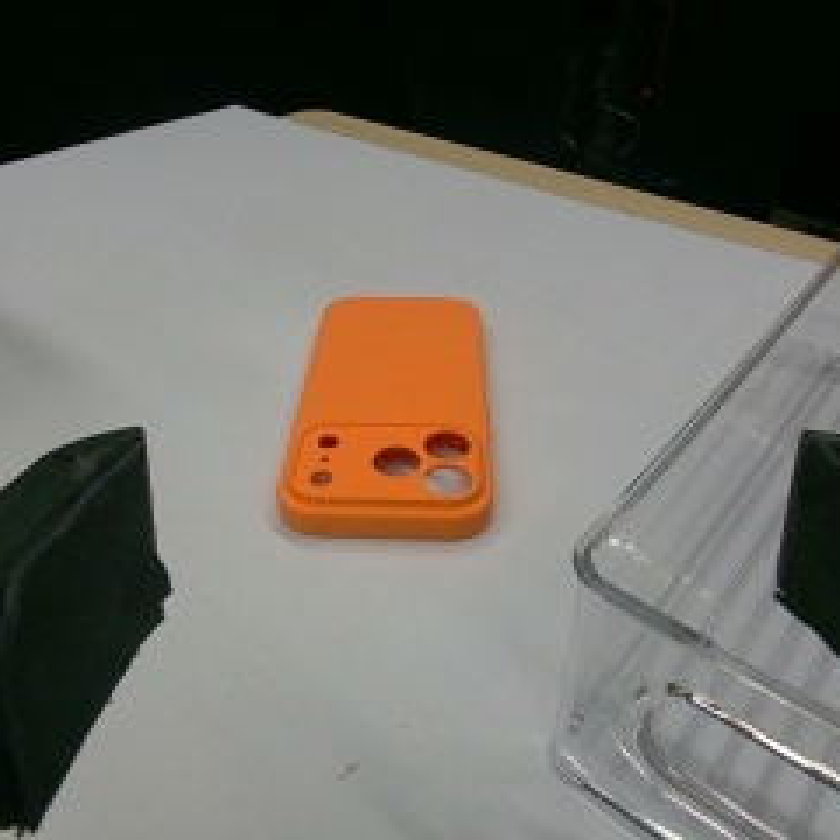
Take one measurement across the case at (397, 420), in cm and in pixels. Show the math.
Actual size ≈ 7.3 cm
Edges: (295, 420), (488, 420)
Size in the image = 488 - 295 = 193 px
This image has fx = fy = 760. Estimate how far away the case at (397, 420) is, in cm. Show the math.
Distance = focal length · actual size / size in the image = 760 · 7.3 / 193 = 28.7 cm
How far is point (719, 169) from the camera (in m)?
1.728
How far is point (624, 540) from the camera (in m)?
0.168
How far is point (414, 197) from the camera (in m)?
0.510
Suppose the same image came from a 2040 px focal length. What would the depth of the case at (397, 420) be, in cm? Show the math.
Distance = focal length · actual size / size in the image = 2040 · 7.3 / 193 = 77.2 cm
